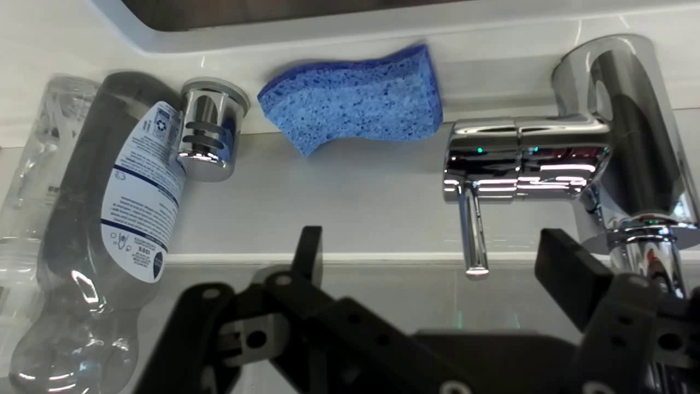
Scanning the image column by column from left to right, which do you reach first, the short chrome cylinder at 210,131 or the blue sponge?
The short chrome cylinder.
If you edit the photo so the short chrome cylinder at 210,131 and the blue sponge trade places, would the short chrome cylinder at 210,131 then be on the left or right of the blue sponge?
Right.
